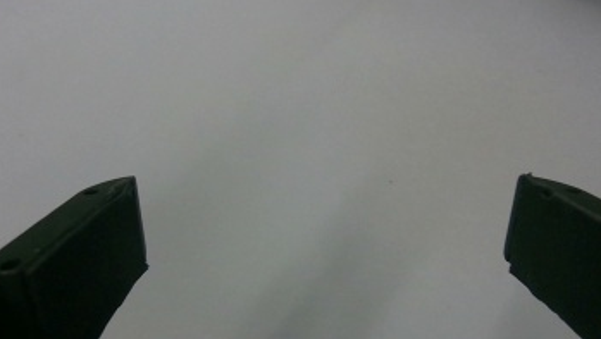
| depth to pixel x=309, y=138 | 0.219 m. |
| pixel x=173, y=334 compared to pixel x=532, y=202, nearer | Pixel x=532, y=202. |
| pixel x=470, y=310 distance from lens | 0.166 m. |
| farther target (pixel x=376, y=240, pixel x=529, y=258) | Pixel x=376, y=240. |
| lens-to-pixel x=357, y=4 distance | 0.286 m. |
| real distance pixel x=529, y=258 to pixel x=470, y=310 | 0.095 m. |
